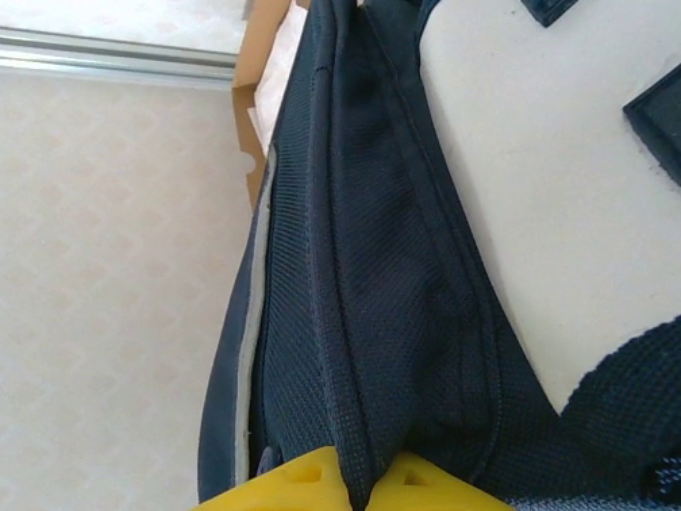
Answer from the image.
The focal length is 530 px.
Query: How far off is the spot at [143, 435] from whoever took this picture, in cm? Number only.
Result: 62.8
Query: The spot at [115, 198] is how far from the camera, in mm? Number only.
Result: 678
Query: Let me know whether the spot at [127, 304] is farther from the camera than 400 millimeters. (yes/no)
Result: Yes
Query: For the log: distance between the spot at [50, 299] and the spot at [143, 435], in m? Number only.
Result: 0.194
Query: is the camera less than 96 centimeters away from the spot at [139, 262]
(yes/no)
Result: Yes
